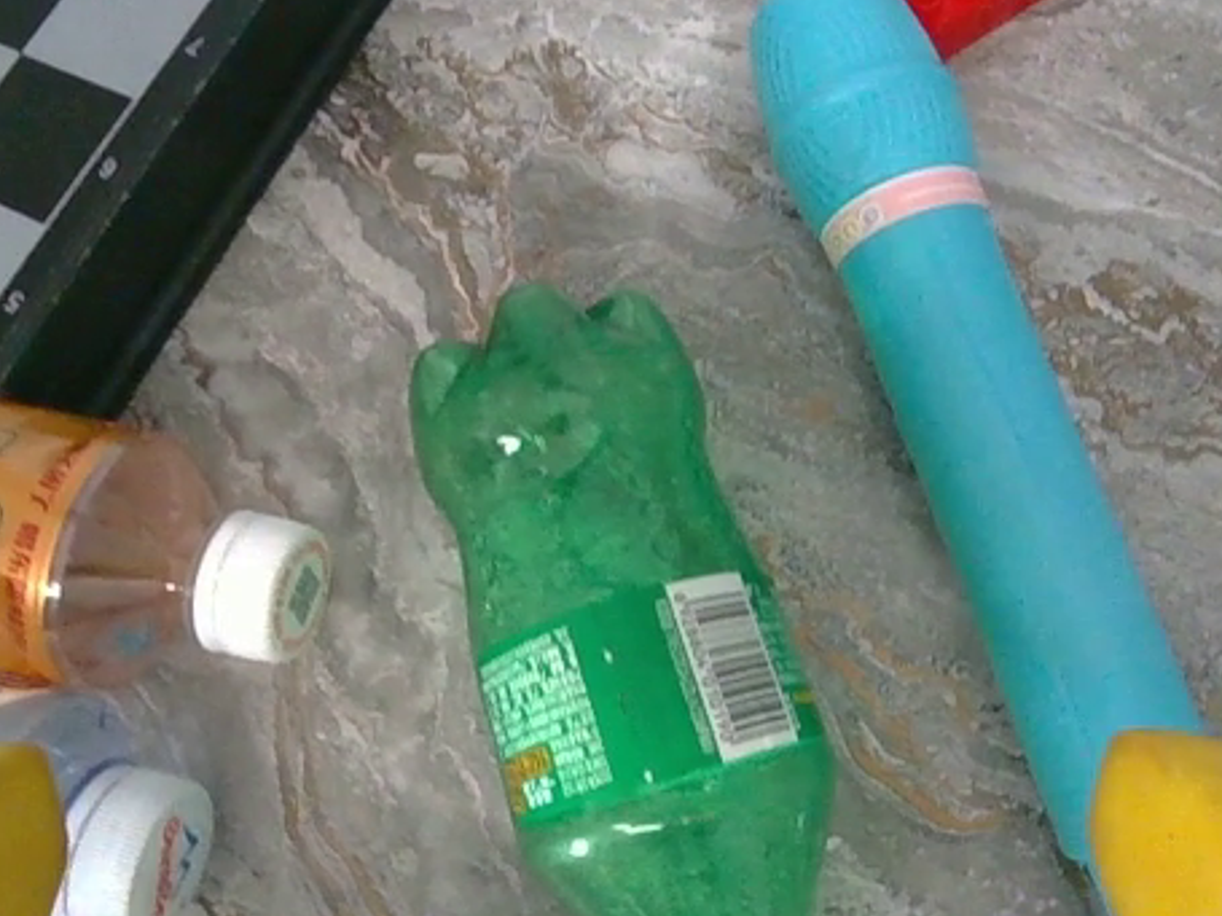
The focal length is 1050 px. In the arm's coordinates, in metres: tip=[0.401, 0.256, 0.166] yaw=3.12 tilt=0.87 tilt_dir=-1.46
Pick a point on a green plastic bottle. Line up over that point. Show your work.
Green plastic bottle: at (619, 662)
Spot straight below the gripper: (659, 821)
Offset right in the image: about -0.006 m
Offset up in the image: about 0.026 m
Image right, in the arm's axes = (cos(yaw), sin(yaw)) = (cos(3.12), sin(3.12)) = (-1.000, 0.022)
Image up, in the arm's axes = (-sin(yaw), cos(yaw)) = (-0.022, -1.000)
Move = offset right * image right + offset up * image up = -0.006 * (-1.000, 0.022) + 0.026 * (-0.022, -1.000) = (0.005, -0.026) m
Target = tip + move = (0.401, 0.256) + (0.005, -0.026) = (0.406, 0.230) m
Length of the move = sqrt(0.005^2 + (-0.026)^2) = 0.026 m
Lined up to begin with (within 0.02 m)? 0.026 >= 0.02, so no
